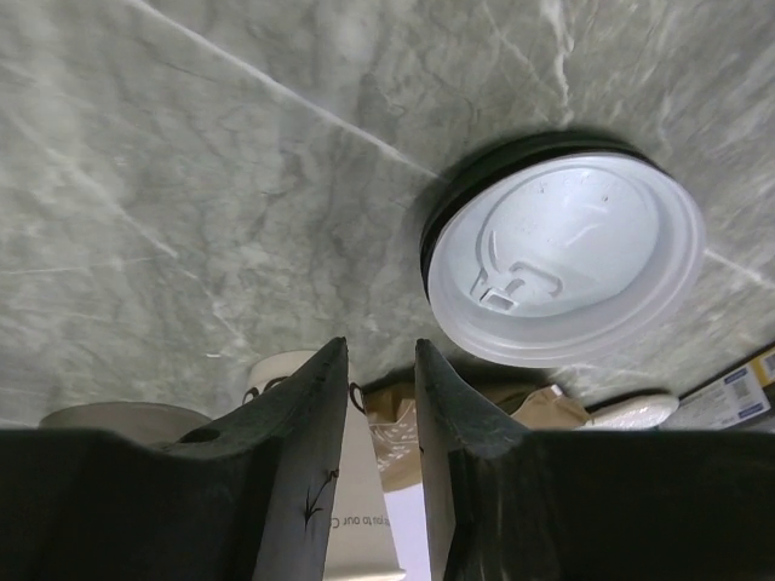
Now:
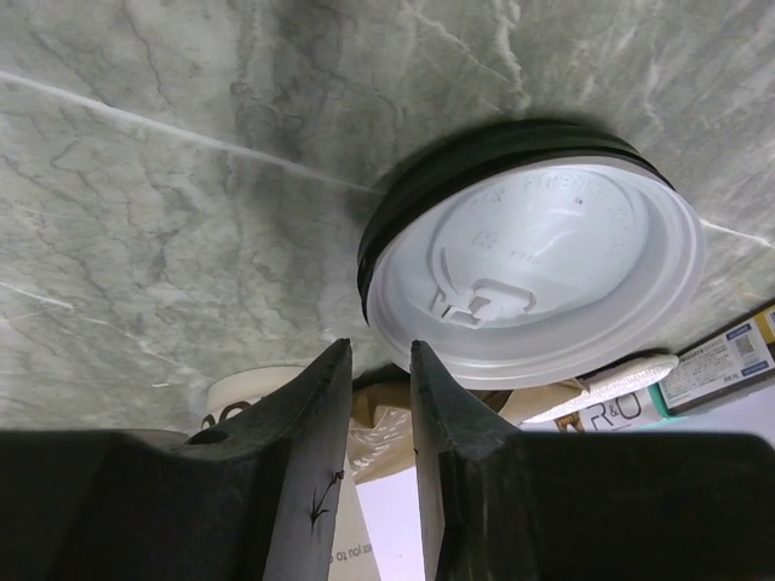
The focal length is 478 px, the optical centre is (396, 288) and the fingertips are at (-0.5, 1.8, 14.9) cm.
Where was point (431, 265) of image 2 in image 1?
[480, 245]
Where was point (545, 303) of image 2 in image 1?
[570, 290]
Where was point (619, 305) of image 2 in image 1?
[631, 299]
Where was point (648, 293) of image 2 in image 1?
[658, 287]
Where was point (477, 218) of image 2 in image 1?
[523, 206]
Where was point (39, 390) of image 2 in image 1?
[113, 343]
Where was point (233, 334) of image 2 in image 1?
[292, 307]
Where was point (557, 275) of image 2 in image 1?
[582, 265]
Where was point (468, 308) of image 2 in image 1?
[504, 290]
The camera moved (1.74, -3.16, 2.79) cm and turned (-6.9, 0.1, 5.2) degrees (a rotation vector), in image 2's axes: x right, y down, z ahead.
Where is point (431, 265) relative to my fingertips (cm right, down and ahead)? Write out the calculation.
In image 1: (480, 245)
Lens distortion: small
Corrected for the turn = (480, 245) rotated by (6.9, -0.1, -5.2) degrees = (474, 179)
Shift in y = 179 − 265 = -86 px
Pixels from centre = 179 − 288 = -109 px
Depth = (focal length × move down − pixels from centre × move ahead) / shift = (478 × (-3.16) − (-109) × 2.79) / (-86) = (-1510.48 − (-304.11)) / (-86) = -1206.37 / (-86) = 14.0 cm
Right of the camera = (x − centre x) × depth / focal length = (431 − 396) × 14.0 / 478 = 1.0 cm
Down from the camera = (y − centre y) × depth / focal length = (265 − 288) × 14.0 / 478 = -0.7 cm
Offset = (right, down, depth) − fingertips = (1.0, -0.7, 14.0) − (-0.5, 1.8, 14.9) = (1.5, -2.5, -0.9) cm
Between the fingers? no
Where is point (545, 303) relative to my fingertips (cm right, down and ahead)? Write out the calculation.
In image 1: (570, 290)
Lens distortion: small
Corrected for the turn = (570, 290) rotated by (6.9, -0.1, -5.2) degrees = (567, 216)
Shift in y = 216 − 303 = -87 px
Pixels from centre = 216 − 288 = -72 px
Depth = (focal length × move down − pixels from centre × move ahead) / shift = (478 × (-3.16) − (-72) × 2.79) / (-87) = (-1510.48 − (-200.88)) / (-87) = -1309.6 / (-87) = 15.1 cm
Right of the camera = (x − centre x) × depth / focal length = (545 − 396) × 15.1 / 478 = 4.7 cm
Down from the camera = (y − centre y) × depth / focal length = (303 − 288) × 15.1 / 478 = 0.5 cm
Offset = (right, down, depth) − fingertips = (4.7, 0.5, 15.1) − (-0.5, 1.8, 14.9) = (5.2, -1.3, 0.2) cm
Between the fingers? no
